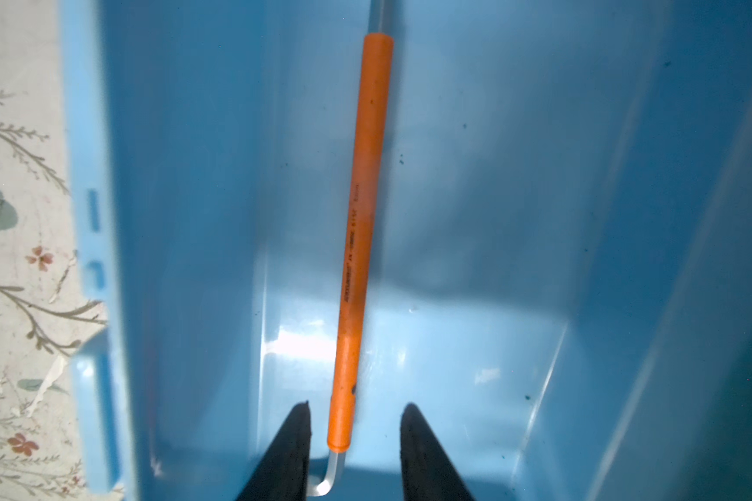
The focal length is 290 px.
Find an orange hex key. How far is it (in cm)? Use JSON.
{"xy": [363, 226], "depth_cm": 11.1}
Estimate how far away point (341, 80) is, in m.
0.106
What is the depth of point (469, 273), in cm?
12.4
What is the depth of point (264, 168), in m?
0.112
